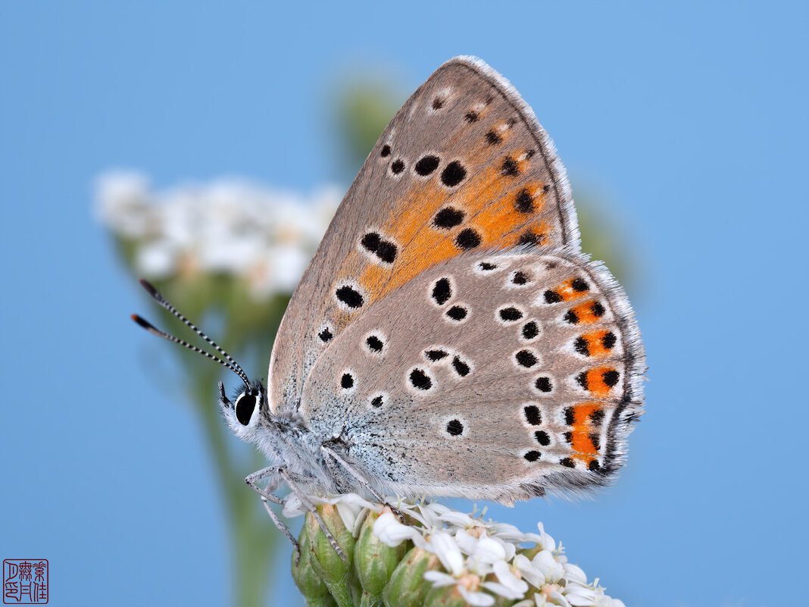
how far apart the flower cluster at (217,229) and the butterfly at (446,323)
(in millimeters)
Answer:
The distance is about 19 mm.
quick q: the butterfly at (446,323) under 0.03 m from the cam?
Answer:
no
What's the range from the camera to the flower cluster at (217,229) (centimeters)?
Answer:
It's 6.8 cm away.
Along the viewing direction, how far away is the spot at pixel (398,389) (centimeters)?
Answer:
The camera is 5.4 cm from the spot at pixel (398,389).
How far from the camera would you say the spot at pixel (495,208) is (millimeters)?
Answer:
Estimated at 53 mm.
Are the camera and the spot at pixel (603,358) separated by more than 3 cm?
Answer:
yes
